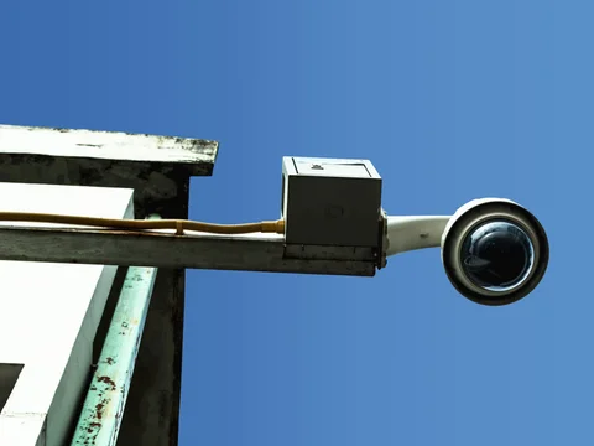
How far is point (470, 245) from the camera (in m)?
4.866
